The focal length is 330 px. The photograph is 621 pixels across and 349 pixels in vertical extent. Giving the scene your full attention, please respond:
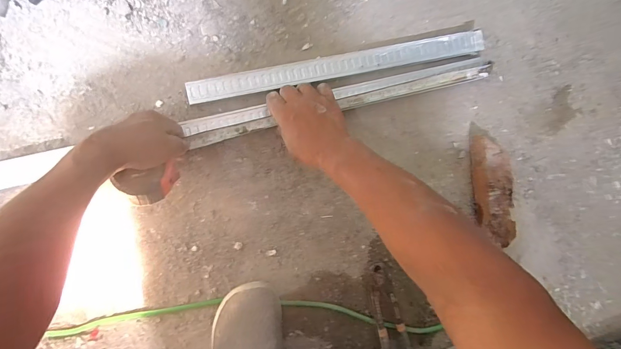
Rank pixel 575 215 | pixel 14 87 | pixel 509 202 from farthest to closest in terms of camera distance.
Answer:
pixel 575 215 → pixel 509 202 → pixel 14 87

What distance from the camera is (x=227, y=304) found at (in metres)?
0.471

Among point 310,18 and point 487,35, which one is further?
point 487,35

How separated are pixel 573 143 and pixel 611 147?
8.3 centimetres

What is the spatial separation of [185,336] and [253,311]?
0.118 meters

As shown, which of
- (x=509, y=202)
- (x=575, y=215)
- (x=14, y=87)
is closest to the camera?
(x=14, y=87)

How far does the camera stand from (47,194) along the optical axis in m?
0.268

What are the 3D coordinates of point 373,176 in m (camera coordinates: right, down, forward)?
(0.067, 0.001, 0.364)

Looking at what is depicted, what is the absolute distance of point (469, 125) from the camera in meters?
0.591

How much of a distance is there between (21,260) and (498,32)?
73.2 centimetres

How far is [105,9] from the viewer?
1.502 feet

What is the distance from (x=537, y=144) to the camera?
2.011 ft

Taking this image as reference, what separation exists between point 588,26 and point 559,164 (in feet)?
0.916

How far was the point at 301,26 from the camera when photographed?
0.519 meters

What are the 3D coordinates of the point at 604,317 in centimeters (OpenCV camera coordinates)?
(52.6, 25.6, 64.1)

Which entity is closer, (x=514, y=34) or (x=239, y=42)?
(x=239, y=42)

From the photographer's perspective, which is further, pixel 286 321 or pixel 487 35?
pixel 487 35

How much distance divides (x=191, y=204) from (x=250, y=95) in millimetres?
190

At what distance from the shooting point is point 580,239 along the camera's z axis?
0.643 m

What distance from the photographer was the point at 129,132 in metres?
0.345

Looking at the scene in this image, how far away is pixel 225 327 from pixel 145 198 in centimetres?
21.5

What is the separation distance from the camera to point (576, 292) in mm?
629

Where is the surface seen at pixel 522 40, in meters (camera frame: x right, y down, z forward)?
(0.379, -0.243, 0.609)
